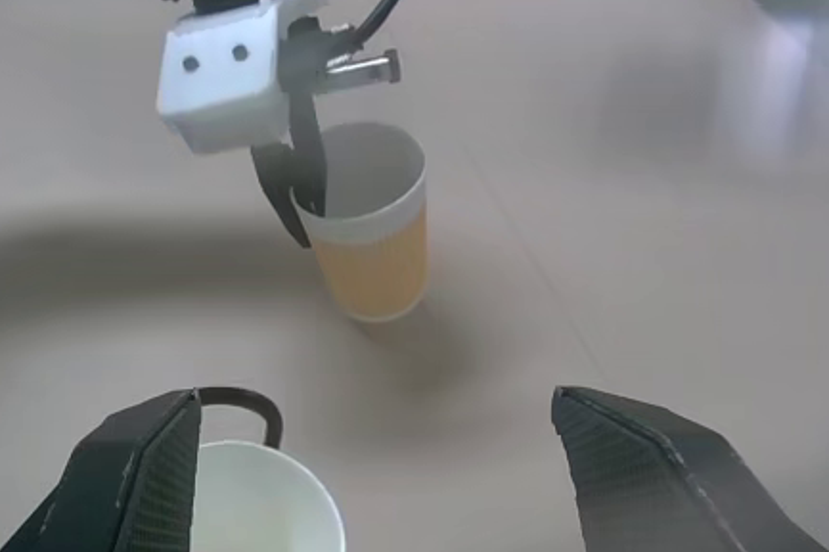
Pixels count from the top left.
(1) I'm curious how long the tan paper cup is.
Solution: 104 millimetres
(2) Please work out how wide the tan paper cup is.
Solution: 60 millimetres
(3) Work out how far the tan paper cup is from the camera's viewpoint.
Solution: 353 millimetres
